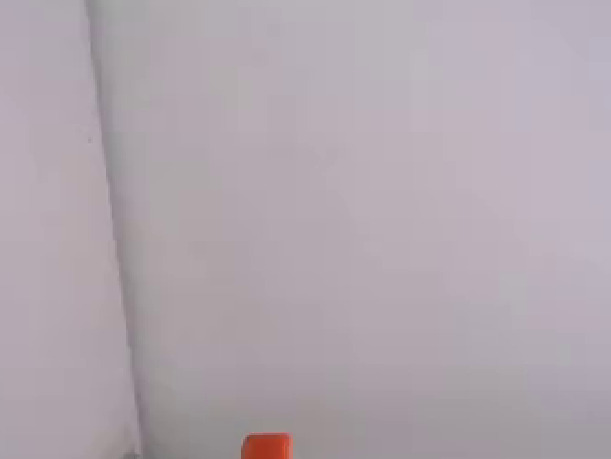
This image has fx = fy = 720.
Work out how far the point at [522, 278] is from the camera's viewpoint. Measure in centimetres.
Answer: The depth is 87.5 cm.
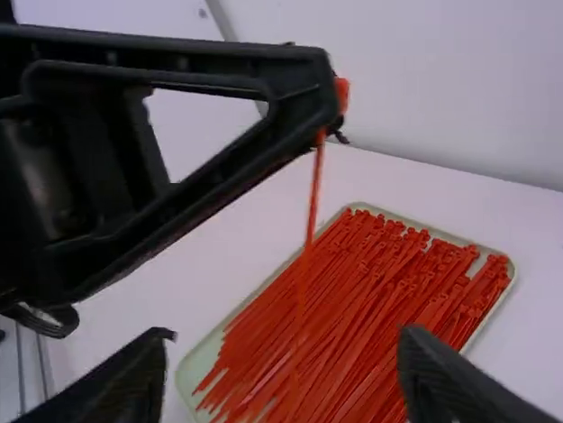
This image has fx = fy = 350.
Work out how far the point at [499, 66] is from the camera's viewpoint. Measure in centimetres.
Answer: The depth is 43.5 cm.
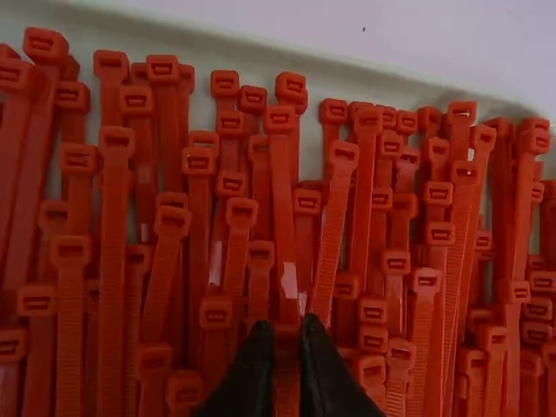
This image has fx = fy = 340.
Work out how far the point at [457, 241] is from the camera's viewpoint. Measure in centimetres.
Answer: The depth is 11.4 cm.
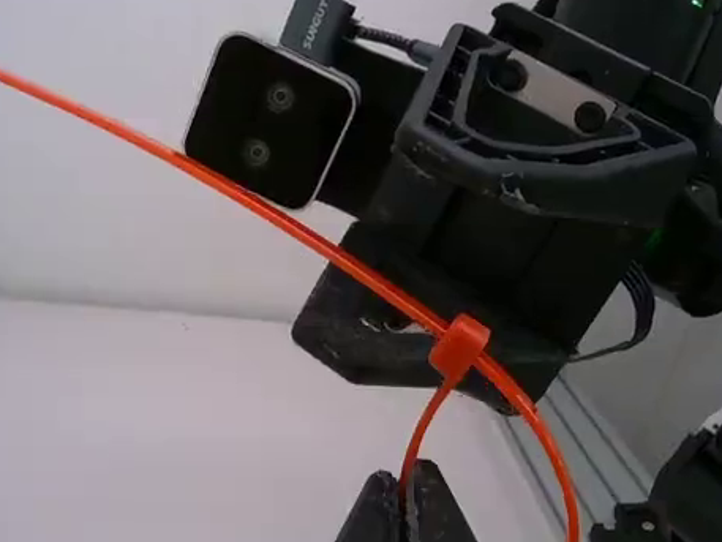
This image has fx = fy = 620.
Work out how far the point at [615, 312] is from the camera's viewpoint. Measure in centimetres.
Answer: The depth is 102.4 cm.
